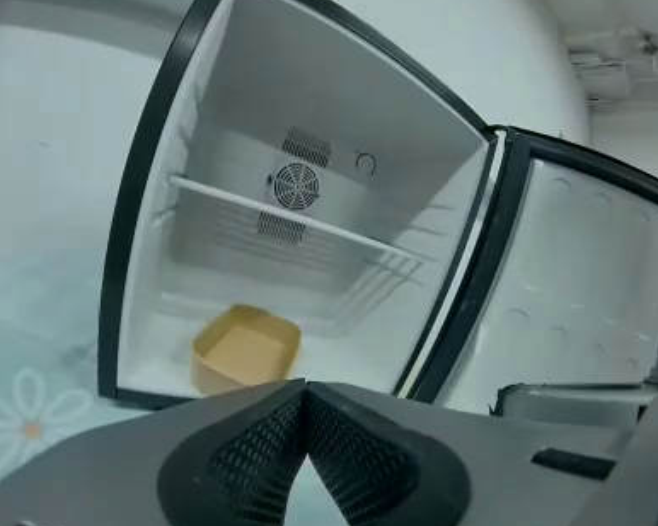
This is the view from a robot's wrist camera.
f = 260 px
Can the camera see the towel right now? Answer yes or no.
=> no
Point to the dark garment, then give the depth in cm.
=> not in this picture
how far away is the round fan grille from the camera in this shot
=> 43.2 cm
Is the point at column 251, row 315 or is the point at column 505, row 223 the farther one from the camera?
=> the point at column 251, row 315
